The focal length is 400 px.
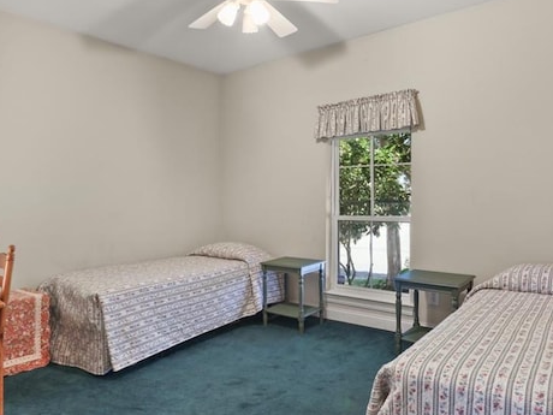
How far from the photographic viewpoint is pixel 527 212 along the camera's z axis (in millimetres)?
2950

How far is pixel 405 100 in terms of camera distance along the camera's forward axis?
346 cm

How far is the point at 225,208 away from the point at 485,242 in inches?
116

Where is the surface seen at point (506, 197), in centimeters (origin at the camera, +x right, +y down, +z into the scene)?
(178, -7, 304)

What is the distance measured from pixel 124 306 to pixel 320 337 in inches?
66.3

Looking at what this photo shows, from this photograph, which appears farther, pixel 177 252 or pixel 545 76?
pixel 177 252

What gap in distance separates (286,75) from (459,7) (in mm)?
1784

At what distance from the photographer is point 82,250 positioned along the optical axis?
12.2 feet

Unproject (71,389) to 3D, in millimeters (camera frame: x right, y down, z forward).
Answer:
(-1338, 1188, 2662)

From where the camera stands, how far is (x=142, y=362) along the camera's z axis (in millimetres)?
3092

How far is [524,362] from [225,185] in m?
3.91

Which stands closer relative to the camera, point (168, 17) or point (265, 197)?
point (168, 17)

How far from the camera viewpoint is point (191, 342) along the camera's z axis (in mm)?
3521

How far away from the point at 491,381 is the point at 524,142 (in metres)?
2.26

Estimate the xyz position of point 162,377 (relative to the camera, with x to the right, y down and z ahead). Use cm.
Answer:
(-79, 119, 283)

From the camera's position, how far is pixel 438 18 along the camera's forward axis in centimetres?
335

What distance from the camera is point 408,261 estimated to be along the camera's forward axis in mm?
3629

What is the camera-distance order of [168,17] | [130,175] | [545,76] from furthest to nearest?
[130,175]
[168,17]
[545,76]

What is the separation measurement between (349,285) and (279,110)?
2024 millimetres

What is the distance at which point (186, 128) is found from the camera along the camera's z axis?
462cm

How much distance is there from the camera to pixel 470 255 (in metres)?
3.21

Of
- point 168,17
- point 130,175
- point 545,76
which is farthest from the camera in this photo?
point 130,175

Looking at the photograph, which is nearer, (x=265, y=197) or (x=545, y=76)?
(x=545, y=76)
